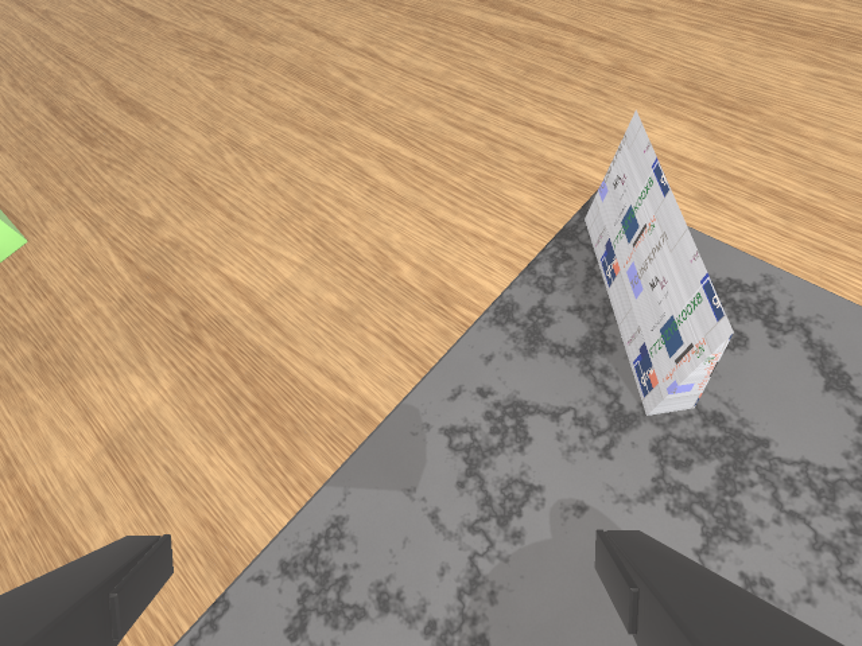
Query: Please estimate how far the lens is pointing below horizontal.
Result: approximately 57°
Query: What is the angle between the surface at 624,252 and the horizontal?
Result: approximately 73°
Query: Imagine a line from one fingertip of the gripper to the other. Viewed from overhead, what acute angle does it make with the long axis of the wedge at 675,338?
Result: approximately 85°
